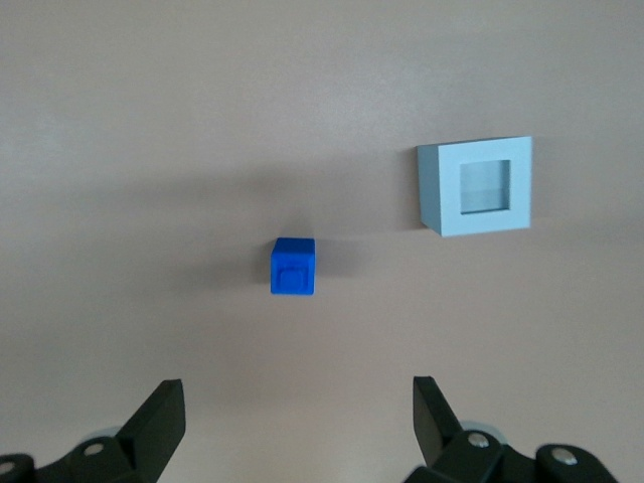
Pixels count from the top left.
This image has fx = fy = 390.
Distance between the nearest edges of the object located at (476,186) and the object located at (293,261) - 12.2 cm
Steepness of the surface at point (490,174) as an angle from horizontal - 10 deg
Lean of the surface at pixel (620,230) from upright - 90 deg
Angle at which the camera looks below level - 76 deg
